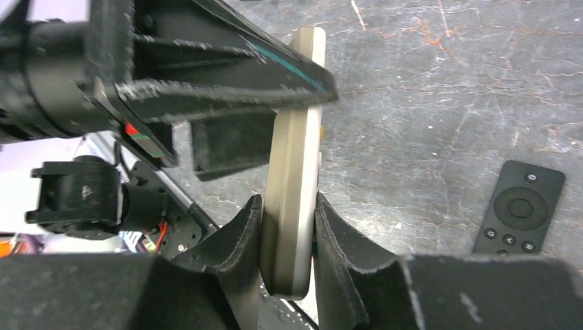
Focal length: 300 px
What is the true 3D distance from pixel <352, 104> to pixel <480, 179>? Approximately 141 millimetres
How far back from the lens is pixel <254, 89>? Approximately 118 millimetres
Pixel <352, 104> closer than pixel <111, 75>? No
In this picture, how far from the camera is pixel <301, 147>? Approximately 122 millimetres
closer to camera: pixel <281, 39> or pixel <480, 179>? Pixel <480, 179>
Could you tell me how far apart pixel <111, 75> and pixel <301, 147> really are? Approximately 73 millimetres
What's the z-distance of pixel <97, 58> from the camera? Approximately 111 millimetres
